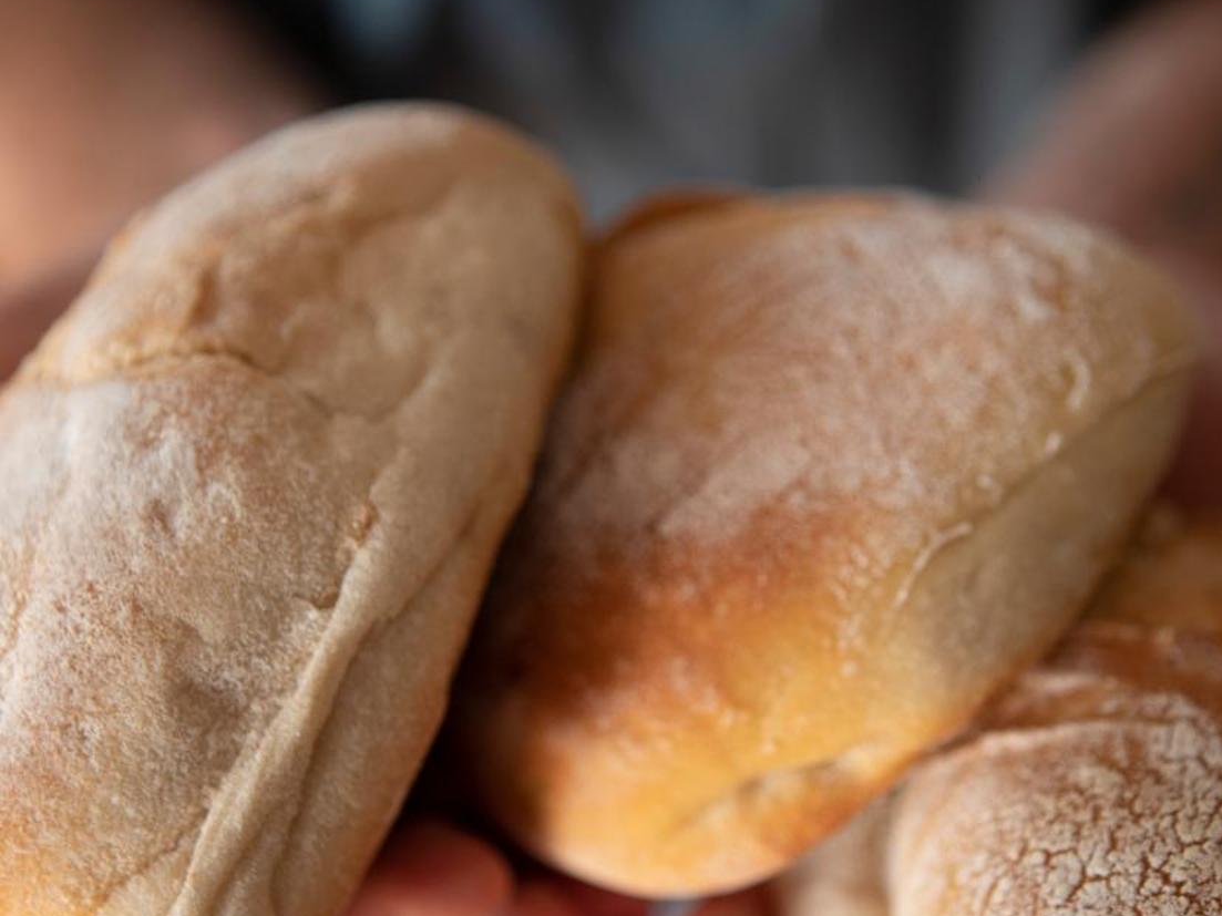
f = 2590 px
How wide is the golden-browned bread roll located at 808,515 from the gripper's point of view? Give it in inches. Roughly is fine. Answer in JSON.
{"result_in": 3}
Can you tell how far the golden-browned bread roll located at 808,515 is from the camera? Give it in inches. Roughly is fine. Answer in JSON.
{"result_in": 13}
